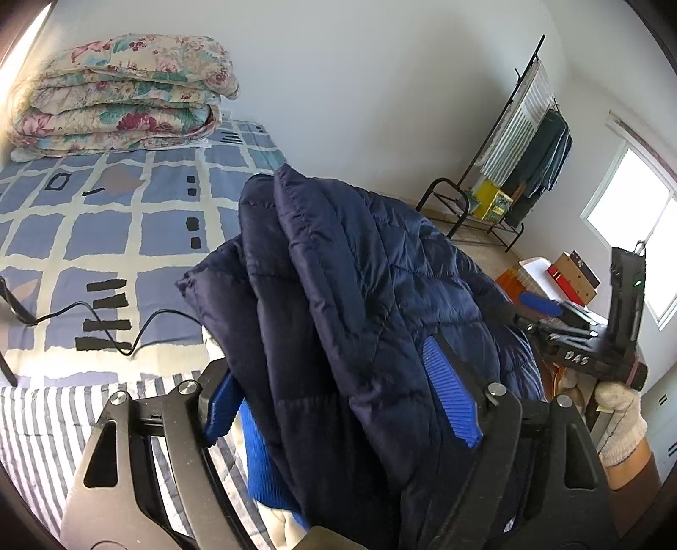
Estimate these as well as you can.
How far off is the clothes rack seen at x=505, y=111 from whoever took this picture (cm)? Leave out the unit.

113.6

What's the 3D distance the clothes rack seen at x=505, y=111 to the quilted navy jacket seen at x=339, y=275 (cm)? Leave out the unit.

171.7

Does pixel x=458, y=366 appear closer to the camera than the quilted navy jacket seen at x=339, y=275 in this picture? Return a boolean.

True

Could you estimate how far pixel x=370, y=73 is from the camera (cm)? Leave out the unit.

100.0

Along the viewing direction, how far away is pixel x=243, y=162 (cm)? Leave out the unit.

64.4

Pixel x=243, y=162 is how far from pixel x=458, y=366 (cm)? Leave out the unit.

72.1

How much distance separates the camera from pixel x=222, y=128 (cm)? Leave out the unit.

78.6

